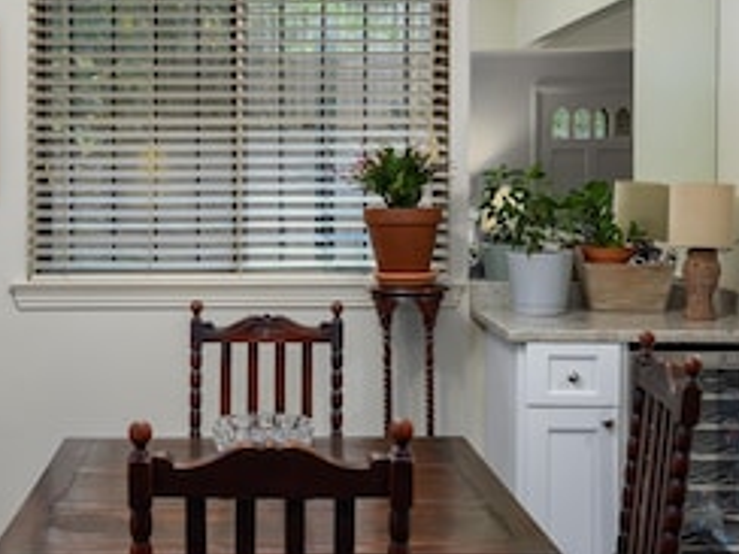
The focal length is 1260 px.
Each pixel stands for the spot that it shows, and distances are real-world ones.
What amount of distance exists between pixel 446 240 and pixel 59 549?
2.39 m

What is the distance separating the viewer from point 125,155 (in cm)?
425

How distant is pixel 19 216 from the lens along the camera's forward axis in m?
4.18

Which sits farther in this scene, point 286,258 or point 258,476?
point 286,258

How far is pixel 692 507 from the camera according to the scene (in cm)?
389

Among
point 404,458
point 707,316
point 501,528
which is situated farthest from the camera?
point 707,316

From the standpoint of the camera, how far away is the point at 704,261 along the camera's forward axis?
4.03 meters

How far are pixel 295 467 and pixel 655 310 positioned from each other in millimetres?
2601

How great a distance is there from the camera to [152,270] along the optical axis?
4285 mm

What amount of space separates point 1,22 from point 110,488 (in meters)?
2.11

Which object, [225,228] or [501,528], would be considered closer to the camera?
[501,528]

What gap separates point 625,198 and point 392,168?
0.84 meters

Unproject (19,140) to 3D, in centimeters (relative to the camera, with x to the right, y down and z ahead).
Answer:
(-118, -46, 416)

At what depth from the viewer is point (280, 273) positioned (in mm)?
4314

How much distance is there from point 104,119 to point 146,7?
1.34ft

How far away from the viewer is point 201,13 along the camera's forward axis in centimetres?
424

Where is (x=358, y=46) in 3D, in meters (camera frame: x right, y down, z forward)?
(-0.04, -0.79, 4.29)

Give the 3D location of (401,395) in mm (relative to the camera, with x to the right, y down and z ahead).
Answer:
(101, 394, 4356)

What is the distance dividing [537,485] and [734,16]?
1.67 meters

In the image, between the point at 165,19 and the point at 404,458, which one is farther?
the point at 165,19

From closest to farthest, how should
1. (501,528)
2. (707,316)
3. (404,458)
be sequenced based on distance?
(404,458), (501,528), (707,316)

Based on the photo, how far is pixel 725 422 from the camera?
386cm

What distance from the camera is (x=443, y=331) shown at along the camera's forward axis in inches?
172
